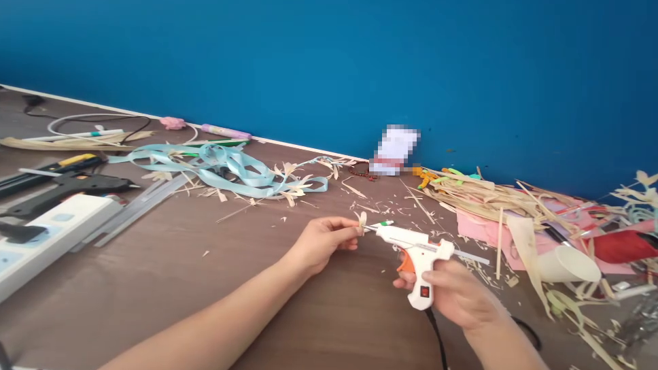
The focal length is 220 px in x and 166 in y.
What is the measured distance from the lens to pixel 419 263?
0.282 meters

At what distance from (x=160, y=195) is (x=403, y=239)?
0.402m

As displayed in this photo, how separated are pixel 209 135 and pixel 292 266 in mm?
441

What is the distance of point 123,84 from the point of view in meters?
1.006

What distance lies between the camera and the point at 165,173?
440mm

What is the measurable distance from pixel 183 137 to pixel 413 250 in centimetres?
55.4

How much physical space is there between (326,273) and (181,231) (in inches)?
9.28

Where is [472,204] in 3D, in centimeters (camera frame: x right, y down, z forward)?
(31.8, 5.9, 45.7)

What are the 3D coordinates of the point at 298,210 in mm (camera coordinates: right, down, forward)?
(-52, 61, 419)

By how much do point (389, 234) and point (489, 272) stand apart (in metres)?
0.238

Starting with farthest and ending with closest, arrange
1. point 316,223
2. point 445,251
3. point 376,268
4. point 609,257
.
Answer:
point 609,257 → point 376,268 → point 316,223 → point 445,251

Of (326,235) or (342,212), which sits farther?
(342,212)

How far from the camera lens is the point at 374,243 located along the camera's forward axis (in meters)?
0.405

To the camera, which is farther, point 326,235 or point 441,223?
point 441,223

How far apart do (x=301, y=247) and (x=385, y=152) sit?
33.2cm

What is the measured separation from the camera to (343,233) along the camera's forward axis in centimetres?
30.1

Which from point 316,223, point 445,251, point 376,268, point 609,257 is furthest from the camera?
point 609,257

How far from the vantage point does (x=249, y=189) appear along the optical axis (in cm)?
43.3

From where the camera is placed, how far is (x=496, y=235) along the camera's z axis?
41.7 centimetres

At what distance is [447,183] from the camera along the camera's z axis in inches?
19.40

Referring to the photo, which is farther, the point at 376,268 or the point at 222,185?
the point at 222,185

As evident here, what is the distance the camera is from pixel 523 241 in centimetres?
39.7

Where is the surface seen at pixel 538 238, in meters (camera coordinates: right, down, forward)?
(0.445, 0.152, 0.426)
